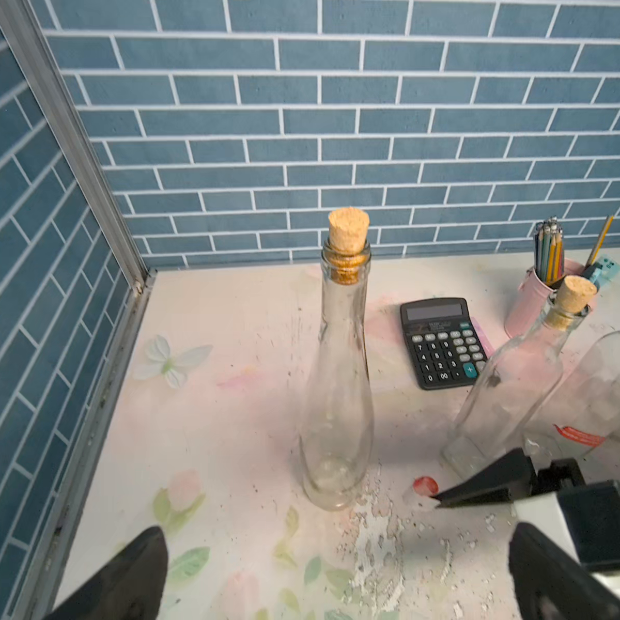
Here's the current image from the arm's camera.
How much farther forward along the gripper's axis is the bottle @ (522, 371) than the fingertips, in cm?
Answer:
19.7 cm.
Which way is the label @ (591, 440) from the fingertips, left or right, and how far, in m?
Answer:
Right by 0.282 m.
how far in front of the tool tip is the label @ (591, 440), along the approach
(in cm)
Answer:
22.9 cm.
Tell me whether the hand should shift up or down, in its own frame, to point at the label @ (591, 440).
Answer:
Down.
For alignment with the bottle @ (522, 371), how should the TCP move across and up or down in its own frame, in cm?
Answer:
Right by 16.4 cm, down by 8.0 cm.
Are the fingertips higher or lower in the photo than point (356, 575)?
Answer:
Higher.
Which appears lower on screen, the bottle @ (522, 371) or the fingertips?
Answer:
The fingertips.
